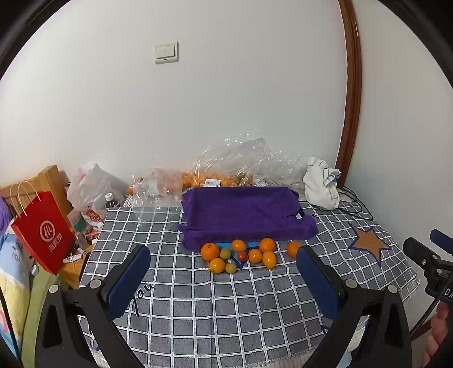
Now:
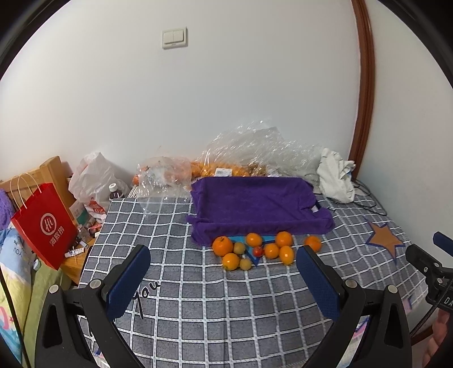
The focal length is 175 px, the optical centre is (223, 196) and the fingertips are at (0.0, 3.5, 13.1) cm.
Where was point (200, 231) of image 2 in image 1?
[190, 238]
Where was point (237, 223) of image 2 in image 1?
[224, 231]
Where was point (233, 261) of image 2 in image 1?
[219, 265]
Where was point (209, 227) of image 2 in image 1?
[198, 234]
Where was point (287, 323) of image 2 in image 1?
[270, 321]
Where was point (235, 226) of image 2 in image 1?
[223, 233]
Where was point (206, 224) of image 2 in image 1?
[195, 232]
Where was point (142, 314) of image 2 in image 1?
[138, 313]
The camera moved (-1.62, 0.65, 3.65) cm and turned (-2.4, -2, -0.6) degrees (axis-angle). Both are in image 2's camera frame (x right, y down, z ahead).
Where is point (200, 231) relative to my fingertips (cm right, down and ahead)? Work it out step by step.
Same point in image 1: (190, 238)
Lens distortion: small
Without the rotation = (190, 238) rotated by (2.4, 2, 0.6) degrees = (196, 230)
Disparity in x = 196 - 200 = -4 px, too small to triangulate
Estimated depth: about 36.4 cm
Right of the camera: about -5.0 cm
Down from the camera: about 7.5 cm
Offset = (right, down, depth) - fingertips = (-5.0, 7.5, 36.4) - (0.0, 3.5, 13.1) = (-5.0, 4.0, 23.3) cm
Between the fingers? no
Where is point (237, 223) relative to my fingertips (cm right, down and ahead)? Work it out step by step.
Same point in image 1: (224, 231)
Lens distortion: small
Without the rotation = (224, 231) rotated by (2.4, 2, 0.6) degrees = (230, 223)
Disparity in x = 230 - 237 = -7 px, too small to triangulate
Estimated depth: about 37.7 cm
Right of the camera = (x - centre x) * depth / focal length = (237 - 223) * 37.7 / 175 = 3.0 cm
Down from the camera = (y - centre y) * depth / focal length = (223 - 196) * 37.7 / 175 = 5.8 cm
Offset = (right, down, depth) - fingertips = (3.0, 5.8, 37.7) - (0.0, 3.5, 13.1) = (3.0, 2.3, 24.6) cm
Between the fingers? no
